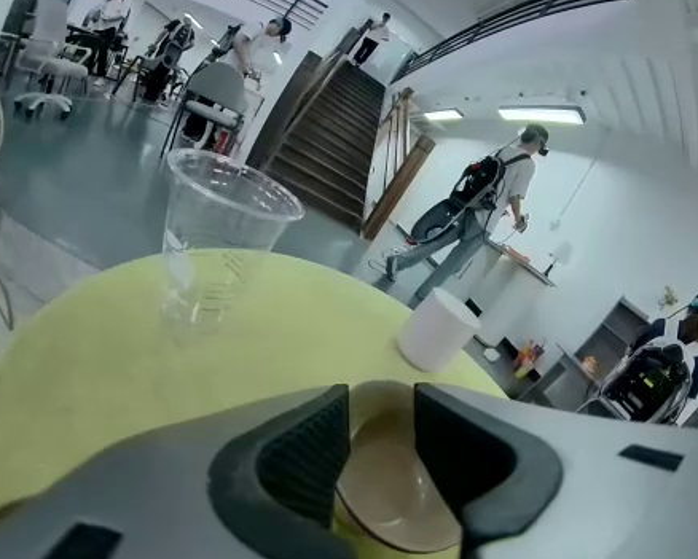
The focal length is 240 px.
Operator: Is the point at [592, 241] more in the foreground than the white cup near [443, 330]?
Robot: Nope
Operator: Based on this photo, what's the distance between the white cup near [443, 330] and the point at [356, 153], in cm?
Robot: Around 338.8cm, point to point.
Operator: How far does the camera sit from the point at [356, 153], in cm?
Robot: That's 313.1cm.
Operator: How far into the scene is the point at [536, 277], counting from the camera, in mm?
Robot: Estimated at 1519mm.
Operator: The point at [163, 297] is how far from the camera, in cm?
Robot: That's 18.7cm.
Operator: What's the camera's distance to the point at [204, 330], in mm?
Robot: 190mm.
